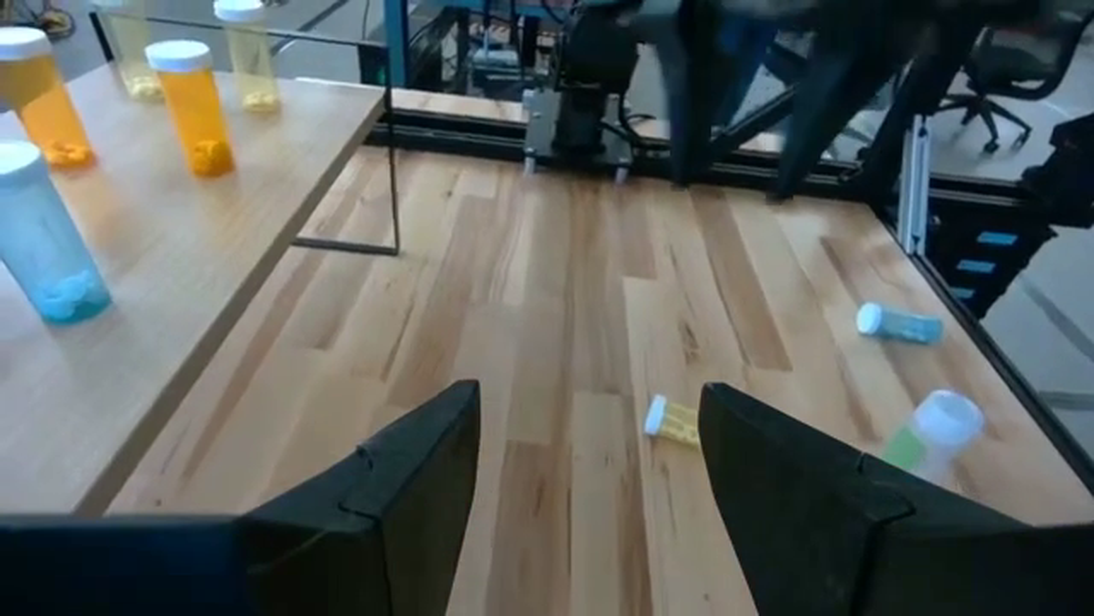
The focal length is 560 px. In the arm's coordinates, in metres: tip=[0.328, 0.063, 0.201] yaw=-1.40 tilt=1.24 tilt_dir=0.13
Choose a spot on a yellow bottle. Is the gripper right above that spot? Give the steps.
Yellow bottle: pixel (180, 59)
Spot straight below the gripper: below the image
Offset right in the image ≈ -0.182 m
Offset up in the image ≈ 0.197 m
Image right, in the arm's axes = (cos(yaw), sin(yaw)) = (cos(-1.40), sin(-1.40)) = (0.170, -0.985)
Image up, in the arm's axes = (-sin(yaw), cos(yaw)) = (0.985, 0.170)
Move = offset right * image right + offset up * image up = -0.182 * (0.170, -0.985) + 0.197 * (0.985, 0.170) = (0.163, 0.213) m
Target = tip + move = (0.328, 0.063) + (0.163, 0.213) = (0.491, 0.276) m
Distance to move = sqrt(0.163^2 + 0.213^2) = 0.268 m
Lined up (within 0.02 m)? 0.268 >= 0.02, so no
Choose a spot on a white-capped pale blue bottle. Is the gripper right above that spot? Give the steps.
White-capped pale blue bottle: pixel (43, 250)
Spot straight below the gripper: below the image
Offset right in the image ≈ -0.182 m
Offset up in the image ≈ 0.086 m
Image right, in the arm's axes = (cos(yaw), sin(yaw)) = (cos(-1.40), sin(-1.40)) = (0.170, -0.985)
Image up, in the arm's axes = (-sin(yaw), cos(yaw)) = (0.985, 0.170)
Move = offset right * image right + offset up * image up = -0.182 * (0.170, -0.985) + 0.086 * (0.985, 0.170) = (0.054, 0.194) m
Target = tip + move = (0.328, 0.063) + (0.054, 0.194) = (0.382, 0.257) m
Distance to move = sqrt(0.054^2 + 0.194^2) = 0.201 m
Lined up (within 0.02 m)? 0.201 >= 0.02, so no
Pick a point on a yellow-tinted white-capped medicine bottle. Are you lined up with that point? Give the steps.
Yellow-tinted white-capped medicine bottle: pixel (260, 88)
Spot straight below the gripper: below the image
Offset right in the image ≈ -0.195 m
Offset up in the image ≈ 0.294 m
Image right, in the arm's axes = (cos(yaw), sin(yaw)) = (cos(-1.40), sin(-1.40)) = (0.170, -0.985)
Image up, in the arm's axes = (-sin(yaw), cos(yaw)) = (0.985, 0.170)
Move = offset right * image right + offset up * image up = -0.195 * (0.170, -0.985) + 0.294 * (0.985, 0.170) = (0.256, 0.242) m
Target = tip + move = (0.328, 0.063) + (0.256, 0.242) = (0.584, 0.305) m
Distance to move = sqrt(0.256^2 + 0.242^2) = 0.352 m
Lined up (within 0.02 m)? 0.352 >= 0.02, so no
